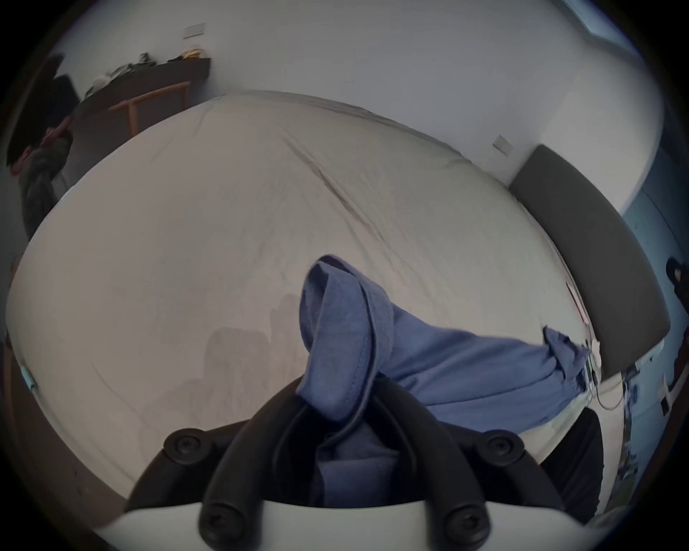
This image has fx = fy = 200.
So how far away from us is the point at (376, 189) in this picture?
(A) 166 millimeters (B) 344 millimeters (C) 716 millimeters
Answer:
(B) 344 millimeters
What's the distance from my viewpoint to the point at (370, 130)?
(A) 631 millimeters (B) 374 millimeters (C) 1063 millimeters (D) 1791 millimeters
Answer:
(A) 631 millimeters
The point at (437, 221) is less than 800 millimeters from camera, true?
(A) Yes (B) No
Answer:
(A) Yes
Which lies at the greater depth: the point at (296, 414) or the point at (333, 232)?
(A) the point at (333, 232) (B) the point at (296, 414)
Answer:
(A) the point at (333, 232)
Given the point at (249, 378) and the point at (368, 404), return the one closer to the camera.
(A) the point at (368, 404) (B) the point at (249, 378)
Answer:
(A) the point at (368, 404)
